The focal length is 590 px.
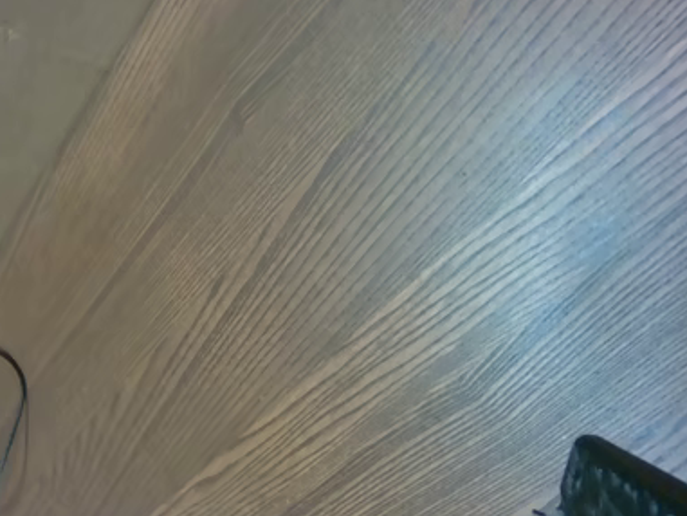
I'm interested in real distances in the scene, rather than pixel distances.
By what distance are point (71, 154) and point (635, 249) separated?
54.6 centimetres

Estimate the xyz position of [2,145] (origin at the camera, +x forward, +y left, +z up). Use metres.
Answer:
(0.573, 0.356, 0.118)

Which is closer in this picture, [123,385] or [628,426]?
[628,426]

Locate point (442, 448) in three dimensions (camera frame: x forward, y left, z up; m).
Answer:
(0.439, -0.071, -0.139)

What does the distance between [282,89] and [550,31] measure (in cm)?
21.1

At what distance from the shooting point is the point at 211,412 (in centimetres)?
53.5

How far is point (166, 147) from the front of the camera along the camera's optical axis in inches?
21.76

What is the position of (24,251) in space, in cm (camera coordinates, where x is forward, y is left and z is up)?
(65.8, 37.9, 0.7)

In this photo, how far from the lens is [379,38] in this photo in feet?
1.490

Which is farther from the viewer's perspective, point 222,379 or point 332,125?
point 222,379

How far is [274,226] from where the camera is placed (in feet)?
1.641

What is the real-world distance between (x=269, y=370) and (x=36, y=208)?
360mm

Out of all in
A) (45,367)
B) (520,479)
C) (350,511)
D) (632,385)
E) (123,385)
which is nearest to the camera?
(632,385)

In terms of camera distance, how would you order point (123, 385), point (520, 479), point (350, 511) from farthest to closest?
point (123, 385) → point (350, 511) → point (520, 479)

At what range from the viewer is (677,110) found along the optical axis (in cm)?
37.1

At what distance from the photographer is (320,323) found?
18.98 inches

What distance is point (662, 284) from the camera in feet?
1.237

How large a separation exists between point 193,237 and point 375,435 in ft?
0.791

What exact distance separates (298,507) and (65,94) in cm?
46.2

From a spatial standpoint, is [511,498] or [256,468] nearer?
[511,498]

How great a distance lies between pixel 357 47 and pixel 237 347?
0.900 ft

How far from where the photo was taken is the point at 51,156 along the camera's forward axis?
624mm

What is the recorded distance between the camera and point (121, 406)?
1.927 ft
